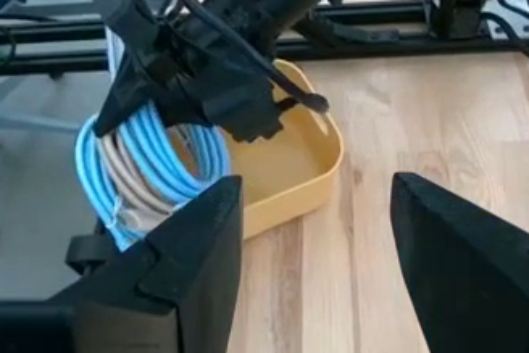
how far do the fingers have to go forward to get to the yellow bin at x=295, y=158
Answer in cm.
38.0
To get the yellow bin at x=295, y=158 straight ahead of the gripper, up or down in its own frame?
down
